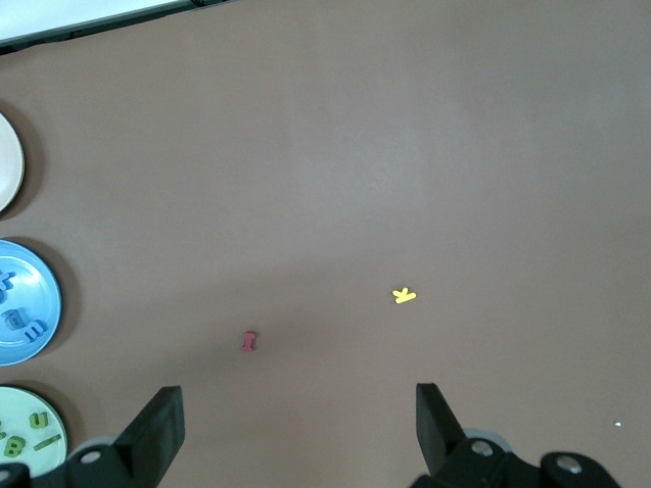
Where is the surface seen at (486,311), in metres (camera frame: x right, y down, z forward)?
(0.258, 0.109, 0.628)

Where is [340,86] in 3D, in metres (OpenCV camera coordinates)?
(0.023, -0.241, 0.603)

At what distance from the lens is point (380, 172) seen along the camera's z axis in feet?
2.010

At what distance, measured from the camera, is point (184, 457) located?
648mm

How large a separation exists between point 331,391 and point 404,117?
0.448 metres

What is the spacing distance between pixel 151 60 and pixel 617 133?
0.727 m

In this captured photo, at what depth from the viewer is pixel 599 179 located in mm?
611

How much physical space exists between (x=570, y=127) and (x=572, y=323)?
1.017 feet

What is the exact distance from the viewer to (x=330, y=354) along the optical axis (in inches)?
24.96

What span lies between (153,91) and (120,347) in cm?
40.9

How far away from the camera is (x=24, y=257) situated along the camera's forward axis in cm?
60.9

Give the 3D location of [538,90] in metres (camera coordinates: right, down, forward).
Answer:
(0.327, -0.236, 0.602)

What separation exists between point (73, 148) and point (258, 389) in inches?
18.85

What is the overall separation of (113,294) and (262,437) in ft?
1.094

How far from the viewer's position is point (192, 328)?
24.89 inches

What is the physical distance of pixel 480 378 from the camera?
2.086 feet

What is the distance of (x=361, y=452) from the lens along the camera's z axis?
2.120 feet

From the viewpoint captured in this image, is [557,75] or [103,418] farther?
[103,418]

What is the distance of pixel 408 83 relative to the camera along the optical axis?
602mm

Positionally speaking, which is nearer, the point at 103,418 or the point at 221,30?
the point at 221,30
